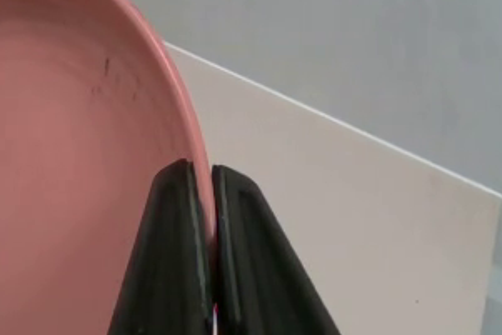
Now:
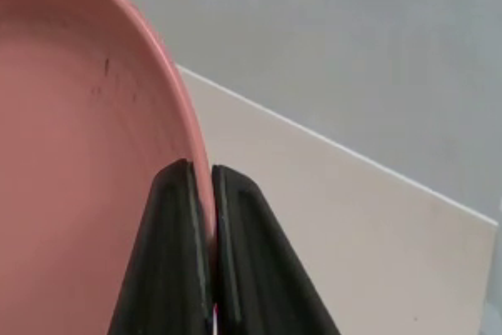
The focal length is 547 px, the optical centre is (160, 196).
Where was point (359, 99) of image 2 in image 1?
[354, 70]
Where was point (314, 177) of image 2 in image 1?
[309, 154]
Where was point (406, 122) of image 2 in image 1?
[403, 92]
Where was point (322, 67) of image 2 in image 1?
[314, 37]
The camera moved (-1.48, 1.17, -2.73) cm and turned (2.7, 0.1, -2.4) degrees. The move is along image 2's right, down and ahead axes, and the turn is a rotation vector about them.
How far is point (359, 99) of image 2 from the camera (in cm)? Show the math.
Same point in image 1: (354, 70)
Lens distortion: small
Without the rotation = (354, 70) rotated by (-2.7, -0.1, 2.4) degrees = (356, 105)
Shift in y = 105 − 99 = 6 px, too small to triangulate
Estimated depth ≈ 68.9 cm
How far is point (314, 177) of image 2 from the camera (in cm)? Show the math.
Same point in image 1: (309, 154)
Lens distortion: small
Without the rotation = (309, 154) rotated by (-2.7, -0.1, 2.4) degrees = (309, 186)
Shift in y = 186 − 177 = 9 px, too small to triangulate
Estimated depth ≈ 71.5 cm
